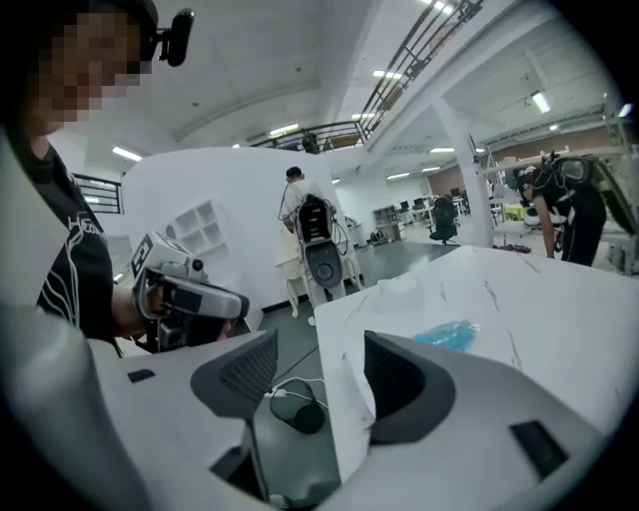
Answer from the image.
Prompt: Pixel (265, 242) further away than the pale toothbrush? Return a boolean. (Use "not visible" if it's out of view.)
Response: not visible

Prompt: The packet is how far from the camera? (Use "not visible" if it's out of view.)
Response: 0.6 feet

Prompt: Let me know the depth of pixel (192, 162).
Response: 5.6 feet

